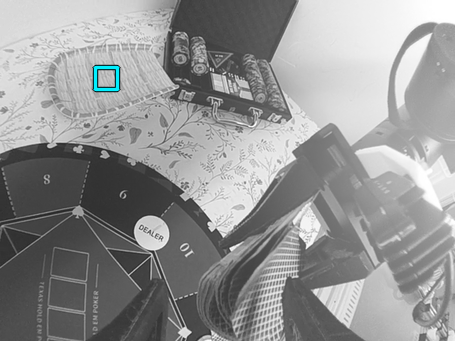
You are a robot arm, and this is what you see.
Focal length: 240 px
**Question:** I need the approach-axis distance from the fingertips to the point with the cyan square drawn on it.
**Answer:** 34.2 centimeters.

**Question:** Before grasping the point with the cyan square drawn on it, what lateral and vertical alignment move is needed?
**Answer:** Left 21.1 centimeters, then up 6.8 centimeters.

